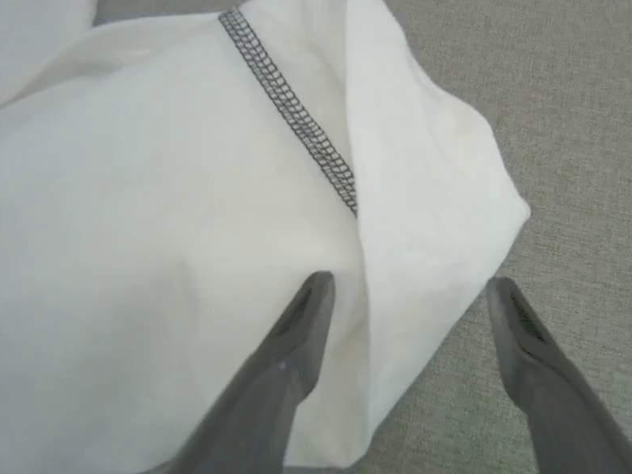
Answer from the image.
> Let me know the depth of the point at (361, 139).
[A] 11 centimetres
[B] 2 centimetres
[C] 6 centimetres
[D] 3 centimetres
[A] 11 centimetres
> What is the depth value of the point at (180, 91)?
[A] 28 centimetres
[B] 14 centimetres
[B] 14 centimetres
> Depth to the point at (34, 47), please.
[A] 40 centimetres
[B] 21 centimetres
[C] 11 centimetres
[B] 21 centimetres
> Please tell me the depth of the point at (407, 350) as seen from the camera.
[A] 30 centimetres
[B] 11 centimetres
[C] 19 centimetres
[B] 11 centimetres
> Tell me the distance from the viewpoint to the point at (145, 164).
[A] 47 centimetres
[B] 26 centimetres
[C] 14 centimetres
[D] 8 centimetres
[C] 14 centimetres
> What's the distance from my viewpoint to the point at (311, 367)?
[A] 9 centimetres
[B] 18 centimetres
[A] 9 centimetres
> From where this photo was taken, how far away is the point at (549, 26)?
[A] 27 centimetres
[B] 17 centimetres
[B] 17 centimetres
